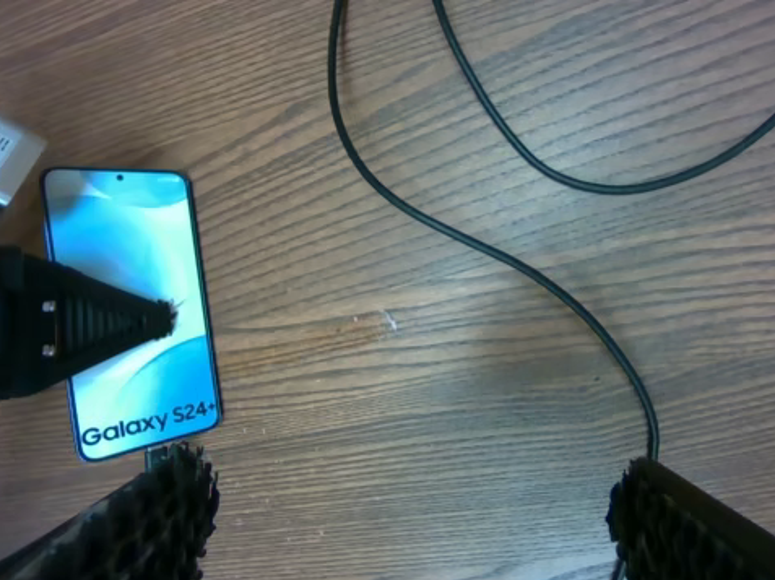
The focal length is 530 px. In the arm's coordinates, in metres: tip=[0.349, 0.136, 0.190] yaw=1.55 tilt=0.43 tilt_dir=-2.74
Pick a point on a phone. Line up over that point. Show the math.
Phone: at (117, 212)
Going straight down, the gripper lands at: (494, 340)
Offset right in the image ≈ -0.219 m
Offset up in the image ≈ 0.070 m
Image right, in the arm's axes = (cos(yaw), sin(yaw)) = (cos(1.55), sin(1.55)) = (0.021, 1.000)
Image up, in the arm's axes = (-sin(yaw), cos(yaw)) = (-1.000, 0.021)
Move = offset right × image right + offset up × image up = -0.219 × (0.021, 1.000) + 0.070 × (-1.000, 0.021) = (-0.075, -0.218) m
Target = tip + move = (0.349, 0.136) + (-0.075, -0.218) = (0.274, -0.082) m
Length of the move = √((-0.075)² + (-0.218)²) = 0.231 m
Already lined up (within 0.02 m)? 0.231 ≥ 0.02, so no
